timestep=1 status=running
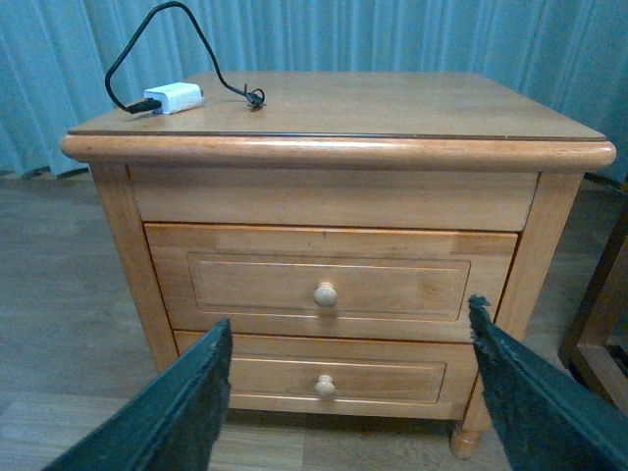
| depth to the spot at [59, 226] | 129.5 centimeters |
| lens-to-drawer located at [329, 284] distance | 41.6 centimeters |
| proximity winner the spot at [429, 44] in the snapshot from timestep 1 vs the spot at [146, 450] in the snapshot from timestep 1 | the spot at [146, 450] in the snapshot from timestep 1 |
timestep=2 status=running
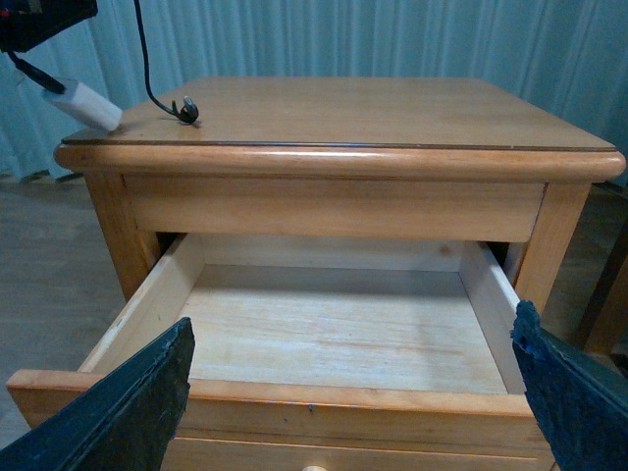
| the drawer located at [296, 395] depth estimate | 22.9 centimeters |
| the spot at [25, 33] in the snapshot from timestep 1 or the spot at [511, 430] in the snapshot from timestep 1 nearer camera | the spot at [511, 430] in the snapshot from timestep 1 |
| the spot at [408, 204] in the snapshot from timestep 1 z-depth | 36.4 centimeters |
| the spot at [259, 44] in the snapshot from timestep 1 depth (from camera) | 125.3 centimeters |
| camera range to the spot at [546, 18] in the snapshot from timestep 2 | 115.9 centimeters |
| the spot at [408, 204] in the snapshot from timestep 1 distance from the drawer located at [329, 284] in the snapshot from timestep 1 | 12.0 centimeters |
